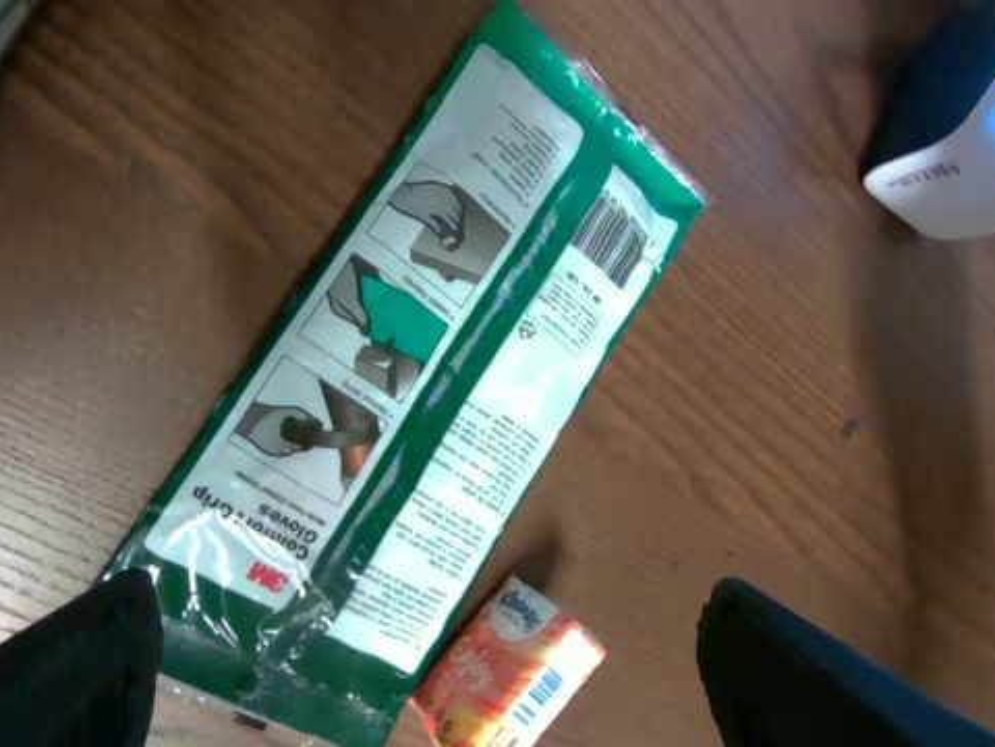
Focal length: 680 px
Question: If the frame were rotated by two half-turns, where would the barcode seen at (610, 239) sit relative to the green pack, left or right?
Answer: right

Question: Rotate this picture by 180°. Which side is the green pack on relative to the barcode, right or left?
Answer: right

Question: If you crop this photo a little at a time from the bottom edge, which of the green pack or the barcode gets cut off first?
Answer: the green pack

